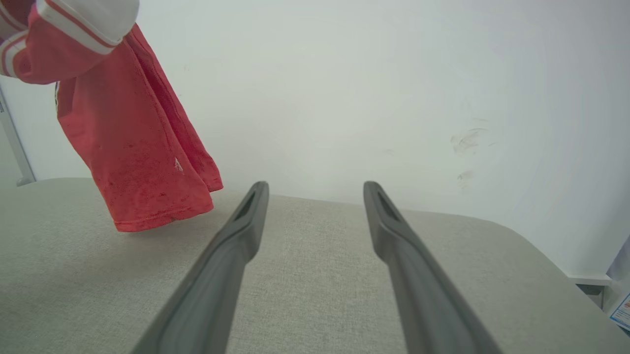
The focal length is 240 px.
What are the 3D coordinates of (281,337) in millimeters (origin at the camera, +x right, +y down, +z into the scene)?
(-32, 157, 226)

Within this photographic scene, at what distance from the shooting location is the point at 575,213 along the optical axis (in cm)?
63.4

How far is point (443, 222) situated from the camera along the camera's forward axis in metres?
0.46

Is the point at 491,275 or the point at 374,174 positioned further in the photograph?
the point at 374,174

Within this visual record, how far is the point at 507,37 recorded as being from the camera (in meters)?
0.52

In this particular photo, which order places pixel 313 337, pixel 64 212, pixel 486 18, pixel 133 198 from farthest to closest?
1. pixel 486 18
2. pixel 64 212
3. pixel 133 198
4. pixel 313 337

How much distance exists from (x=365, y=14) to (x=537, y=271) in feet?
1.92

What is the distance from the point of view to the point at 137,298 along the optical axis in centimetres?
25.4

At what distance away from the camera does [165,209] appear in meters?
0.32

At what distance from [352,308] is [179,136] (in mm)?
301

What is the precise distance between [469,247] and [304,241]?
0.871ft

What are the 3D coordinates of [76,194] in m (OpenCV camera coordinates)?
(-0.492, 0.042, 0.476)

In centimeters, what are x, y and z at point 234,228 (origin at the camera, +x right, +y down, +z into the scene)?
(-2.7, 1.8, 8.2)

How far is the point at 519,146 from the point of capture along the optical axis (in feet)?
1.94

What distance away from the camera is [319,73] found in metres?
0.59

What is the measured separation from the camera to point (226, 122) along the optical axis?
0.67 meters

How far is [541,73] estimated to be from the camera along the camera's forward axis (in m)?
0.53

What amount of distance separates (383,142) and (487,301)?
0.43 metres

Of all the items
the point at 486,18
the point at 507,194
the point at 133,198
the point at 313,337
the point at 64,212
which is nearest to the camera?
the point at 313,337

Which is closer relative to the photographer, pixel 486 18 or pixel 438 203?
pixel 486 18

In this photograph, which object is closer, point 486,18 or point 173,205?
point 173,205

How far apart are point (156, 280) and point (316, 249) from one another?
20.2 cm

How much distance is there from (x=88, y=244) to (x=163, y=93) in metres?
0.24
